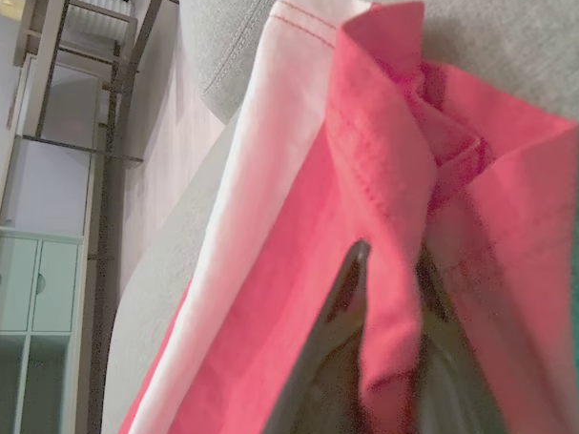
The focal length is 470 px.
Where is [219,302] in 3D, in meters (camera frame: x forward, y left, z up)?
(0.161, 0.022, -0.028)

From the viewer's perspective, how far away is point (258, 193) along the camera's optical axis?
153mm

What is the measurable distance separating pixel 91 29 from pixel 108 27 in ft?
0.301

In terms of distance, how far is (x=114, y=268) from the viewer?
94.71 inches

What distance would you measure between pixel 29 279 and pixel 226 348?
7.174 ft

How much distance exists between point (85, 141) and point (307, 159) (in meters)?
2.581

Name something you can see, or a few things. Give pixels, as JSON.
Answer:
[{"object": "garment", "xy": [391, 216]}]

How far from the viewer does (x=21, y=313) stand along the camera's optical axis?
2015mm

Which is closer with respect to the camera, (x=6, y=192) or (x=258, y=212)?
(x=258, y=212)

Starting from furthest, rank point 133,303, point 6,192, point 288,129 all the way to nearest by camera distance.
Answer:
1. point 6,192
2. point 133,303
3. point 288,129

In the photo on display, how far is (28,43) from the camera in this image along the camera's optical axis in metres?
2.681

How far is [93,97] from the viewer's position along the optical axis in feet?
8.744

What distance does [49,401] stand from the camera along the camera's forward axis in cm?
198.4

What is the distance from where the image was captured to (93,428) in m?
2.118

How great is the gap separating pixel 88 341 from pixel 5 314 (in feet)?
1.060

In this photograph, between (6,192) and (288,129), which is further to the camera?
(6,192)

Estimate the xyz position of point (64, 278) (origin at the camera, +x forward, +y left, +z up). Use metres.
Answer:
(2.156, 0.916, -0.254)

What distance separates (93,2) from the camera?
10.147 ft
